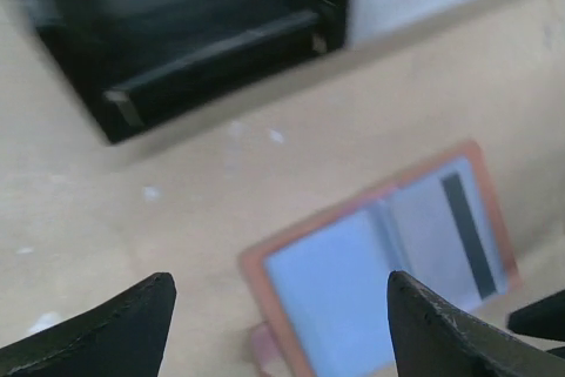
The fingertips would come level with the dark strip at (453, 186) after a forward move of 11.4 cm.
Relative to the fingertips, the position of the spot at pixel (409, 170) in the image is higher.
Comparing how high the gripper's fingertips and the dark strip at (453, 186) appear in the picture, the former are lower.
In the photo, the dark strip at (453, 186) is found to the right of the gripper.
